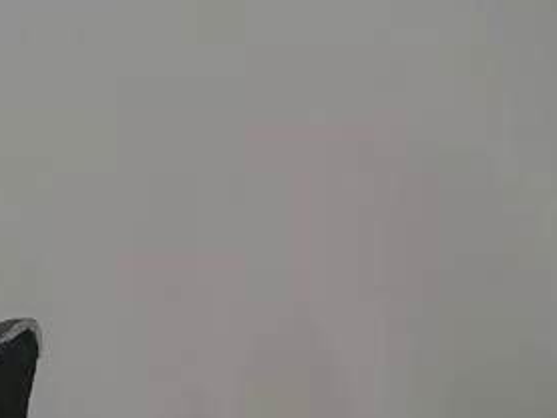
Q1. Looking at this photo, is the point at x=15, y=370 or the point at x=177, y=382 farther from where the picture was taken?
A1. the point at x=177, y=382

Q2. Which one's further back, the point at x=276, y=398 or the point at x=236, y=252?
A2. the point at x=236, y=252

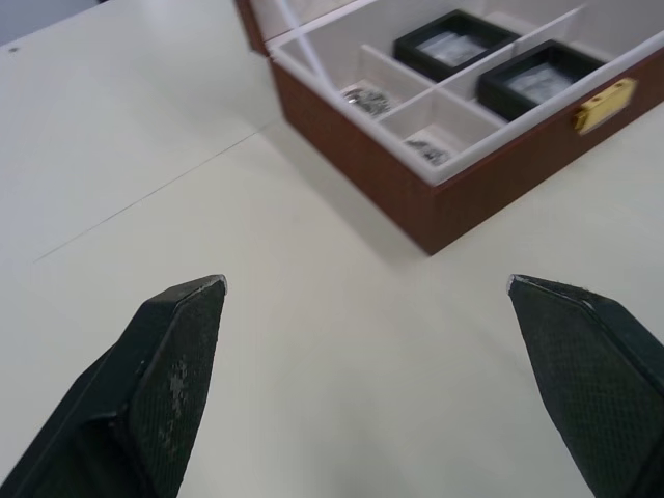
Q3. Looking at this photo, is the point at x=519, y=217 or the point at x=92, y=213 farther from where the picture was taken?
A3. the point at x=92, y=213

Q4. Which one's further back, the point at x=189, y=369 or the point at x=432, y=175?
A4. the point at x=432, y=175

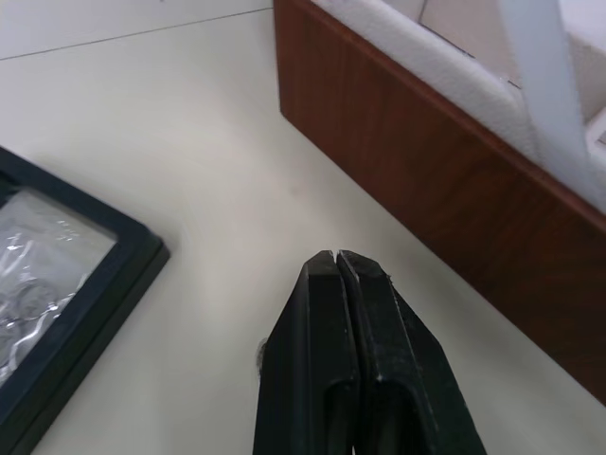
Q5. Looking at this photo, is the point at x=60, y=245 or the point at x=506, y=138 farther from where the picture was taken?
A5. the point at x=60, y=245

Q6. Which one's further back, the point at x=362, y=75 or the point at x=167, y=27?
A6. the point at x=167, y=27

